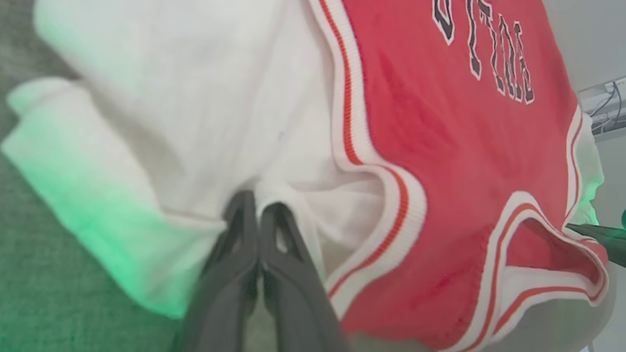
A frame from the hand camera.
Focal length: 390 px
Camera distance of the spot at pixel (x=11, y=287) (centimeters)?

~6.4 centimeters.

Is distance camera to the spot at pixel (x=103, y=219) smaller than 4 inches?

Yes.

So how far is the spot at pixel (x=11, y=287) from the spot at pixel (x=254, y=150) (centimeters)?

~6.1 centimeters.

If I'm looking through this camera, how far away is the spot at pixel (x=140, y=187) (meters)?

~0.075 meters.

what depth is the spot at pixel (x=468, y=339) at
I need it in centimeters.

~16.4 centimeters.

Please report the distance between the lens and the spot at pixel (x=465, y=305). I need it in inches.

~6.5 inches.

